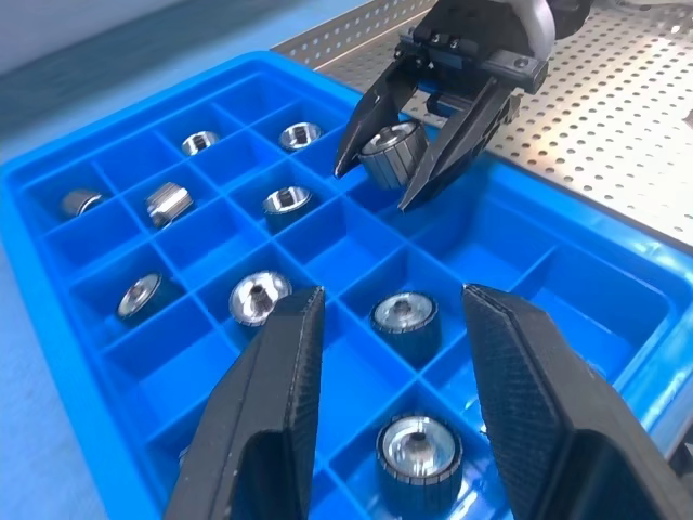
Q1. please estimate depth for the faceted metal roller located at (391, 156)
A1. 0.205 meters

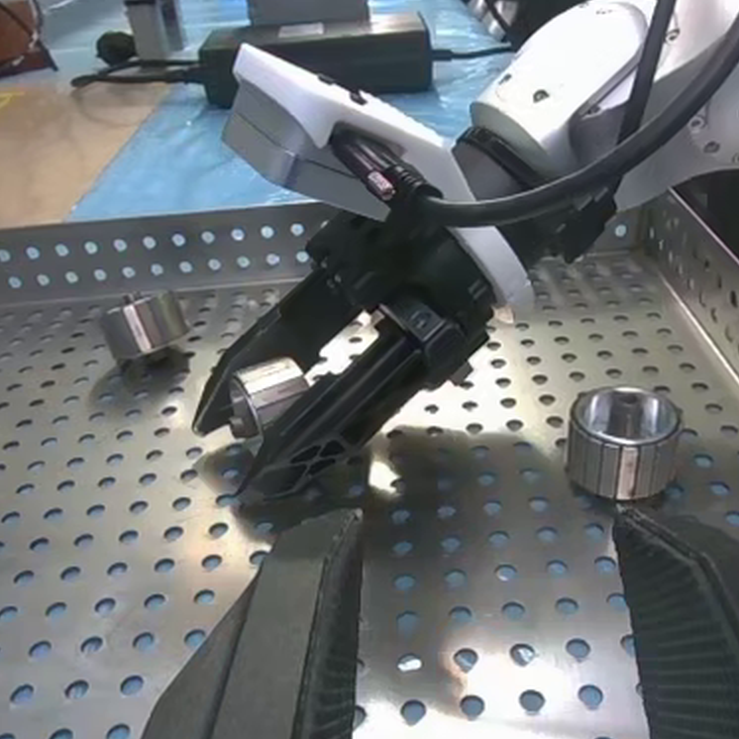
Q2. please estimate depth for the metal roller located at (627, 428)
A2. 0.250 meters

